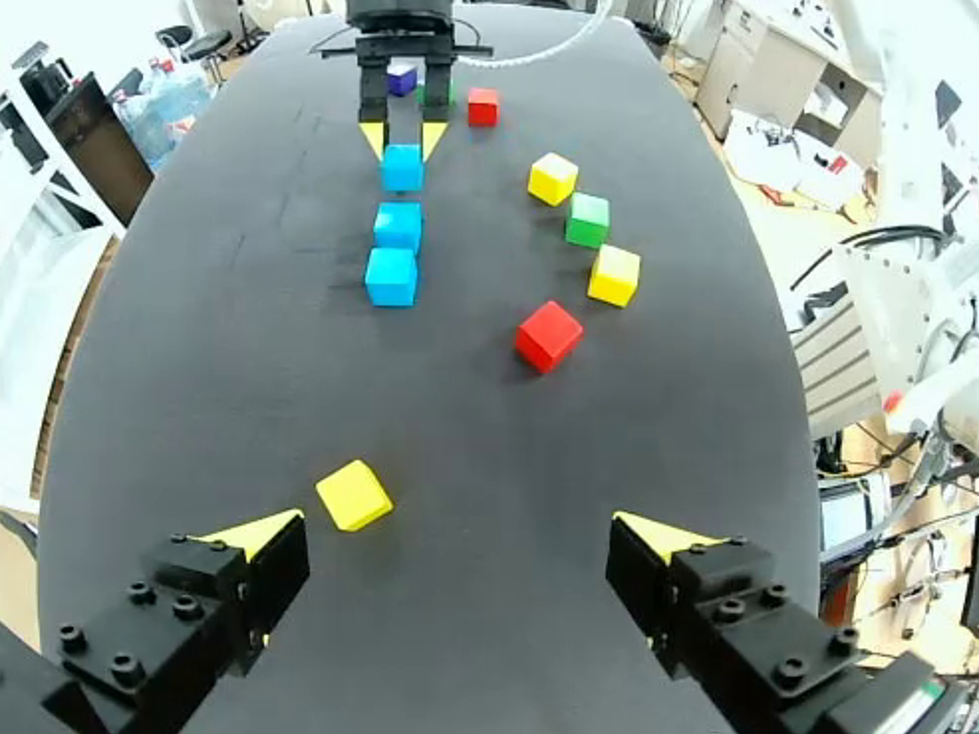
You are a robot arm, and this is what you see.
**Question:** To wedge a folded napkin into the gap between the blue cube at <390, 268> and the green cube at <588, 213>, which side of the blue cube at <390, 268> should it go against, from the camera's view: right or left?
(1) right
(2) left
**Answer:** (1) right

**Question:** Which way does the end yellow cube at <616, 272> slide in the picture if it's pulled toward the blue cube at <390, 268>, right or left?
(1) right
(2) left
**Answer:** (2) left

